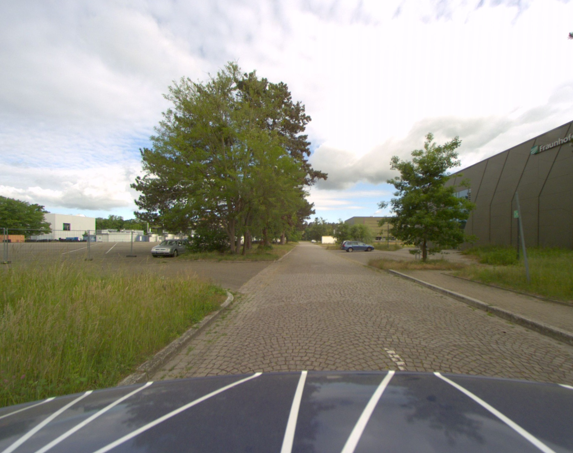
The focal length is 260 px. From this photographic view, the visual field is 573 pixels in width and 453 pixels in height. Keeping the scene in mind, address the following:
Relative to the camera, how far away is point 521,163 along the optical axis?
2173cm

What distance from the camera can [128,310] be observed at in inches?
154

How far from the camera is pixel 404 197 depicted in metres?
13.9

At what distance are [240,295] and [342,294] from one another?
3180 mm

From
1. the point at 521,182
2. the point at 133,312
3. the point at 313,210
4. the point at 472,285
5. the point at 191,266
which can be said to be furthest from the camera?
the point at 313,210

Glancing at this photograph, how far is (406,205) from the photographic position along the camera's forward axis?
1309 cm

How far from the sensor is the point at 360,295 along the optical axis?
24.4ft

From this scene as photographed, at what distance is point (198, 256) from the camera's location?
18.7 m

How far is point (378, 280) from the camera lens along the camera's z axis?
10.1 meters

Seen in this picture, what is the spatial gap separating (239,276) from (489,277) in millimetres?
9820

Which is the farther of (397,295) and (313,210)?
(313,210)

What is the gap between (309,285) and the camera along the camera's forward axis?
905 cm

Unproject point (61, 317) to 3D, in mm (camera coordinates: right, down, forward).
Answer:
(-2915, 1192, 3520)

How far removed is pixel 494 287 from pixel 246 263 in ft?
44.4

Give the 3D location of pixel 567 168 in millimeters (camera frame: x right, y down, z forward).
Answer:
(20599, -4210, 17695)

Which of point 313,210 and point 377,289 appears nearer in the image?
point 377,289

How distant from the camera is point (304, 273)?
40.3ft

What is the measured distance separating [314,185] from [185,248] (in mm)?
17514

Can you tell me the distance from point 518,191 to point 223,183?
83.6 feet

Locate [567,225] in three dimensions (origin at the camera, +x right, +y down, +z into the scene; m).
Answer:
(20.54, -0.04, 17.39)

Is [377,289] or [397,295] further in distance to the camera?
[377,289]

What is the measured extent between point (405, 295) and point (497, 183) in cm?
2529

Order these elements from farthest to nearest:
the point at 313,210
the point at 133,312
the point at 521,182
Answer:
the point at 313,210 > the point at 521,182 > the point at 133,312
